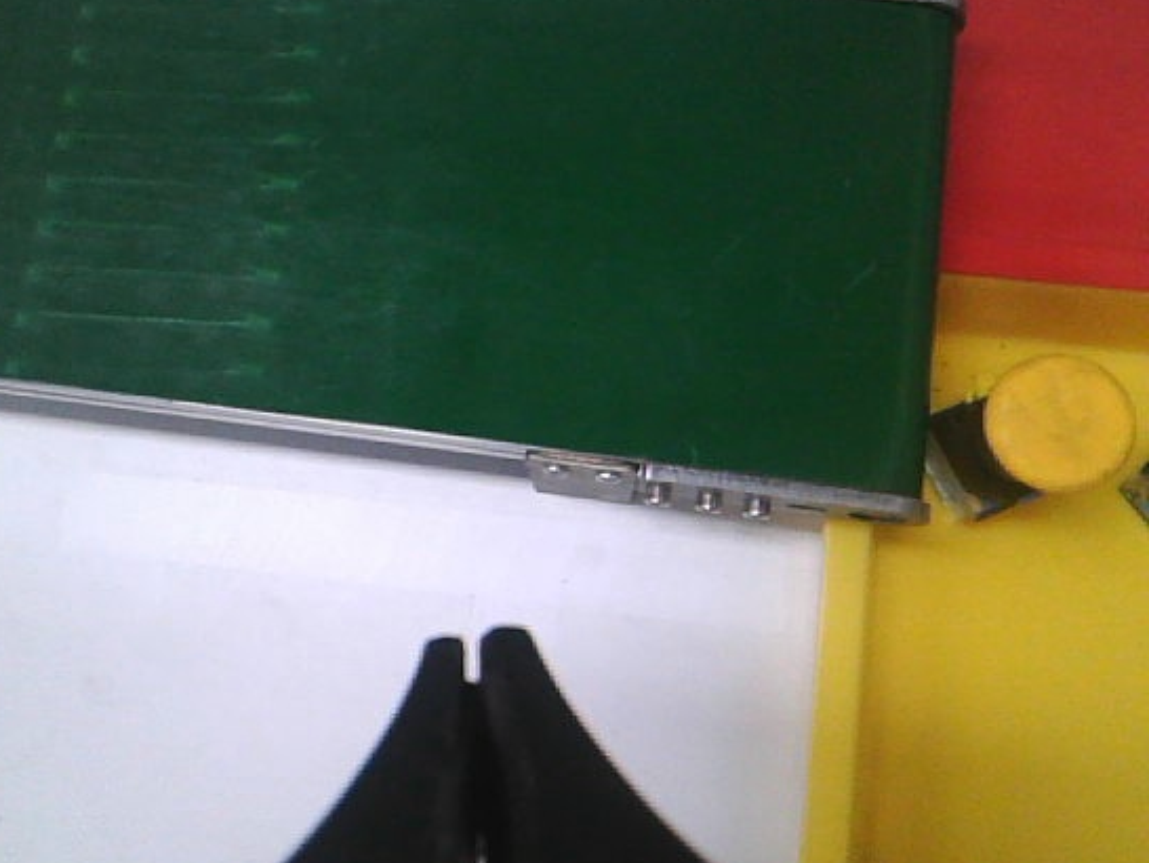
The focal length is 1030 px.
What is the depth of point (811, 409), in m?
0.294
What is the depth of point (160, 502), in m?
0.381
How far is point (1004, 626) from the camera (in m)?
0.342
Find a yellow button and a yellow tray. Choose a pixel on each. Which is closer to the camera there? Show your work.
Yellow button: at (1057, 413), depth ≈ 28.0 cm
Yellow tray: at (977, 798), depth ≈ 33.4 cm
Depths: 28.0 < 33.4
Closer: yellow button
